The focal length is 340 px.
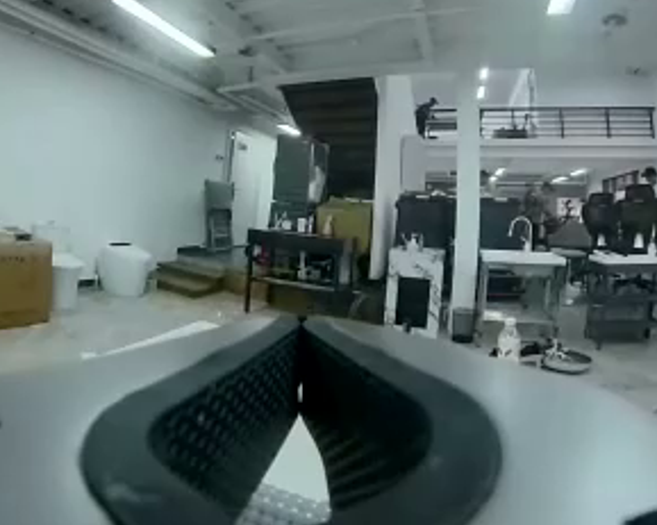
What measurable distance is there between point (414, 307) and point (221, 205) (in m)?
3.25

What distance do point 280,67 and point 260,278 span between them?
7.515 feet

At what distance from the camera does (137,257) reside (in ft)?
10.88

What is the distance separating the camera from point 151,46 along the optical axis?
3024 millimetres

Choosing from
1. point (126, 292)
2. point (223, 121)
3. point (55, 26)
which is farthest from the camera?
point (223, 121)

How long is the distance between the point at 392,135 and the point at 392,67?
883mm

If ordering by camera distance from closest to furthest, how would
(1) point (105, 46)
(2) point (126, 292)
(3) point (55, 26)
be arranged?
(3) point (55, 26), (1) point (105, 46), (2) point (126, 292)

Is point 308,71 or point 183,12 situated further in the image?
point 308,71

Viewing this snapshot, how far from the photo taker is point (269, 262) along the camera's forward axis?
3.77 meters

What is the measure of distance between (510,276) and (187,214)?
3.99 m

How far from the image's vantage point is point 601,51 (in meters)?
2.36

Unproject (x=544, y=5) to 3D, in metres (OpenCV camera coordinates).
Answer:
(1.812, -1.905, 1.993)

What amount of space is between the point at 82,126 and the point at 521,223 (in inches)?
175.66

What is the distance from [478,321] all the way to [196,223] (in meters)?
3.76

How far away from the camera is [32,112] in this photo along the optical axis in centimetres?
238.1

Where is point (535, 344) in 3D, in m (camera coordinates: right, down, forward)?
(1.532, 0.682, 2.495)

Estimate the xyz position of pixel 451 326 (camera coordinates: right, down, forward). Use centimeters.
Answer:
(107.0, 58.9, 308.0)

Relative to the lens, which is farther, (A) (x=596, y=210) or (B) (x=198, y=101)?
(B) (x=198, y=101)

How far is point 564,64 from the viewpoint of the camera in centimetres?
253.6

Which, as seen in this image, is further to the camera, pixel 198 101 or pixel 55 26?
pixel 198 101

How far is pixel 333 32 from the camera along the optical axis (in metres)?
2.73

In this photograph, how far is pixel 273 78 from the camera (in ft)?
11.48

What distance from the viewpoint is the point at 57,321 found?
2.43 metres
